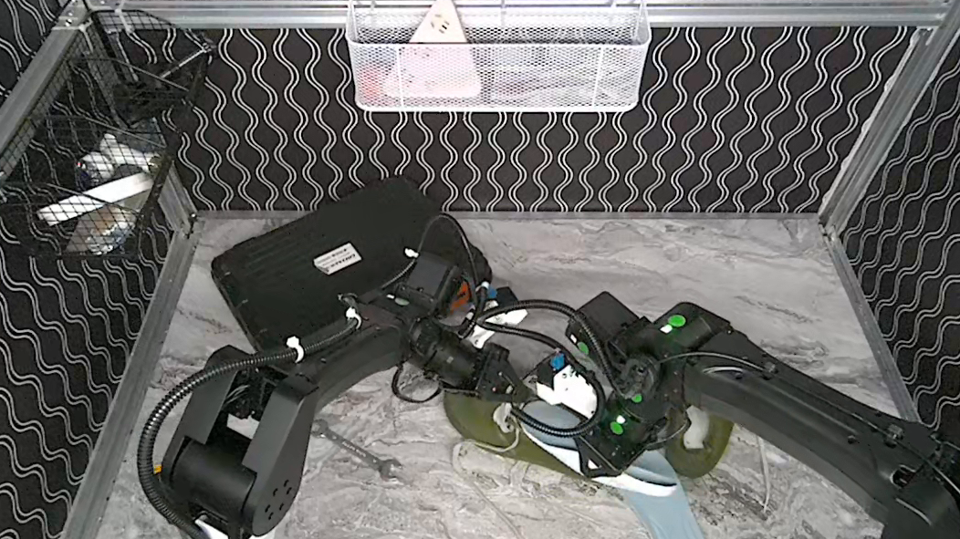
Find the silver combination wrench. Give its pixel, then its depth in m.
(389, 466), 0.931 m
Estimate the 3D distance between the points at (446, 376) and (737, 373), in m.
0.365
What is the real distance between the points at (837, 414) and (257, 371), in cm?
44.7
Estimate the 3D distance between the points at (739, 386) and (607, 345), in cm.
14.2
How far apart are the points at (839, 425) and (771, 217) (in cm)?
82.5
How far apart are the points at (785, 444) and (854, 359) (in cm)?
63.0
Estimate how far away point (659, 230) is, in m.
1.218
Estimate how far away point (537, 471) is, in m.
0.930
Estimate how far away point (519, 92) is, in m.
0.919
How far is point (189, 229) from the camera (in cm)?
124.7
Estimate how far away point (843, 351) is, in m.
1.065
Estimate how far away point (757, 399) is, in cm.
53.5
